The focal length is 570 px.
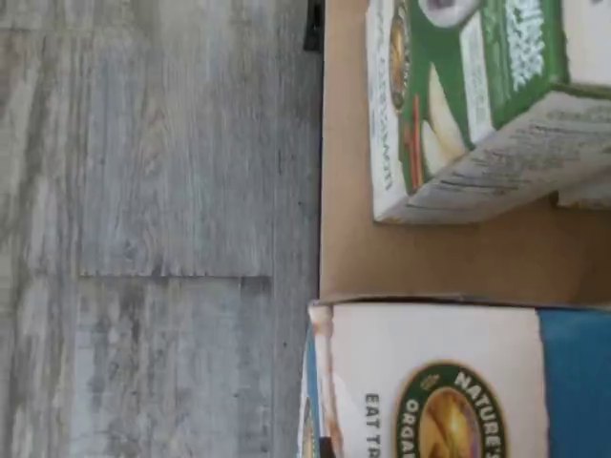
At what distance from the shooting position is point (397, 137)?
267 mm

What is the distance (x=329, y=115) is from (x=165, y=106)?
140 millimetres

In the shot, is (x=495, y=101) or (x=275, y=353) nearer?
(x=495, y=101)

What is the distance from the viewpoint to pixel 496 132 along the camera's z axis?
0.555 ft

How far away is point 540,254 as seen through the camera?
1.116 ft

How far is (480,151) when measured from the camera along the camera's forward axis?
18.6 centimetres

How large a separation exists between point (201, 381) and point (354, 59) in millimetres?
232

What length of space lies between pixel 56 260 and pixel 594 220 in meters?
0.348

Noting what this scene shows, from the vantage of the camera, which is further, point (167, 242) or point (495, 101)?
point (167, 242)

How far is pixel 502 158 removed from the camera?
19.2 centimetres

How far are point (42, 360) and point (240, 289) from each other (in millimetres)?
138

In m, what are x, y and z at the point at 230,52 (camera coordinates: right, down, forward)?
(-0.061, -0.139, 0.428)

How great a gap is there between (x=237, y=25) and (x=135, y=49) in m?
0.077

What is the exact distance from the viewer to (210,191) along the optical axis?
1.350 feet

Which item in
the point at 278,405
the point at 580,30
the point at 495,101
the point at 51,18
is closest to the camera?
the point at 580,30

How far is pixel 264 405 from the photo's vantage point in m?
0.393

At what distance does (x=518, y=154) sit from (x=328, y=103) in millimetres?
177

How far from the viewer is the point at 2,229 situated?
39.7 centimetres

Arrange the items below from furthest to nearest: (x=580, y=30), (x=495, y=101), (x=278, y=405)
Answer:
(x=278, y=405)
(x=495, y=101)
(x=580, y=30)

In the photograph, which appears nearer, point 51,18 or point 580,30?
point 580,30

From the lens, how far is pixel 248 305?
1.317ft

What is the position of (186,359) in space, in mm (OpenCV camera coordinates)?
(-86, 82, 393)

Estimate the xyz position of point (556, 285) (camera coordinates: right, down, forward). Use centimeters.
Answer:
(14.1, 2.7, 33.8)
